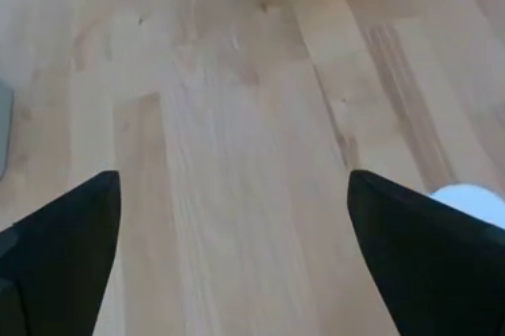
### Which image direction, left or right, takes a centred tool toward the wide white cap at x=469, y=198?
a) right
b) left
a

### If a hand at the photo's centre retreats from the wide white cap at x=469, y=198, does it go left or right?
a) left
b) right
a

